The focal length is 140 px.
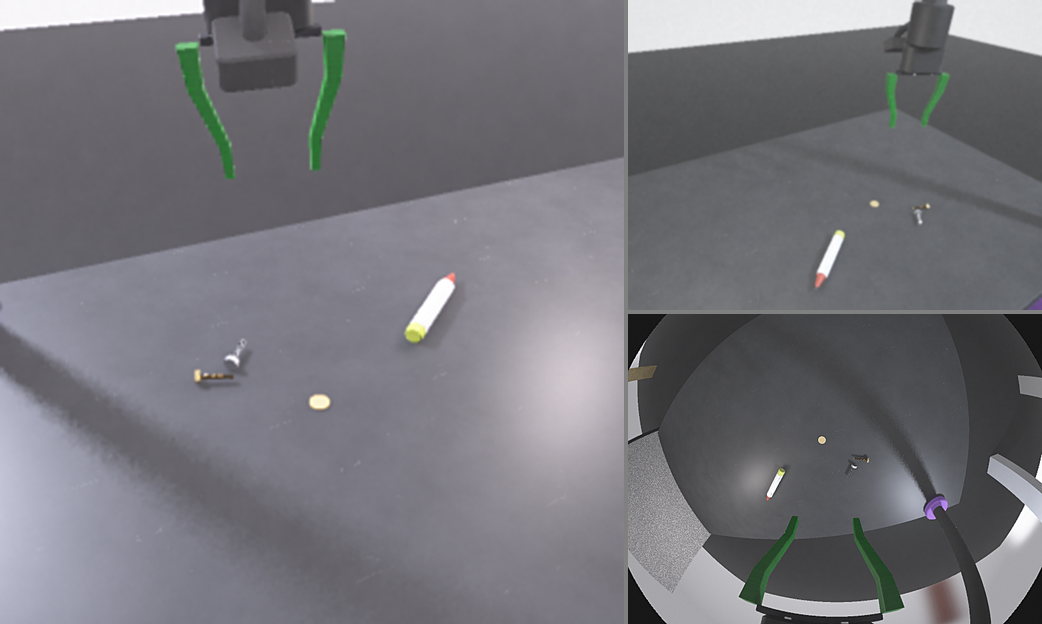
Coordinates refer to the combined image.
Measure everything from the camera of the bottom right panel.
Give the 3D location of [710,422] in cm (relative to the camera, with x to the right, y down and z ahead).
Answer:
(-41.0, -15.1, 32.1)

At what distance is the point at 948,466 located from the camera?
33.5cm

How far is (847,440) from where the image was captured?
0.330 meters

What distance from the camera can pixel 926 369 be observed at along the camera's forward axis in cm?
23.3

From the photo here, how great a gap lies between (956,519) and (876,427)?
1.802m

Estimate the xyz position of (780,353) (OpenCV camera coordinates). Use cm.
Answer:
(-13.0, -27.5, 24.3)

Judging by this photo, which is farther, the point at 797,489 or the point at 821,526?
the point at 821,526

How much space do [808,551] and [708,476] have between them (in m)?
1.523

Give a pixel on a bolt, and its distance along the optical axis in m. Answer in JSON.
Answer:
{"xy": [853, 467], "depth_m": 0.343}

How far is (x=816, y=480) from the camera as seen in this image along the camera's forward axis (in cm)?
38.2

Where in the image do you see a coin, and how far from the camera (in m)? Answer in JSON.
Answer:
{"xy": [821, 440], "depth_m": 0.331}

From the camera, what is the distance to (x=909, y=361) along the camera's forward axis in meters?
0.233

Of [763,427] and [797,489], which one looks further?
[797,489]

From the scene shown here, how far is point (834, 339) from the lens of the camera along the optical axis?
0.744 feet

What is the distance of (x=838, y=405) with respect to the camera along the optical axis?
29.6 centimetres

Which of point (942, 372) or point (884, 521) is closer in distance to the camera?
point (942, 372)

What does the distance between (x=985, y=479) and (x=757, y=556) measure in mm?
3402

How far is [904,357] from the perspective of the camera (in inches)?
9.02

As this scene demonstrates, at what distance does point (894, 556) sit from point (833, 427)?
75.10 inches

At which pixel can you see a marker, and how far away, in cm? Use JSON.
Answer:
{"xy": [775, 483], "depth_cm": 37.5}
